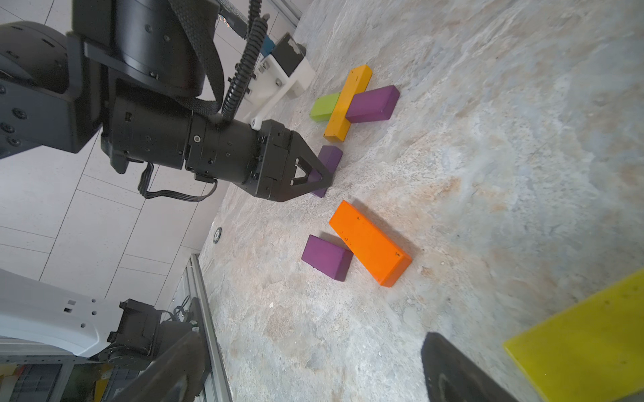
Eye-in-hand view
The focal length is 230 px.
[request] What is the depth value of the point at [563, 64]? I need it in inches. Round it.
[reply] 6 inches
[request] What is the depth value of the point at [201, 282]? I need it in inches. Round it.
[reply] 22 inches
[request] What is the depth value of the point at [149, 333]? I need it in inches. Round it.
[reply] 15 inches
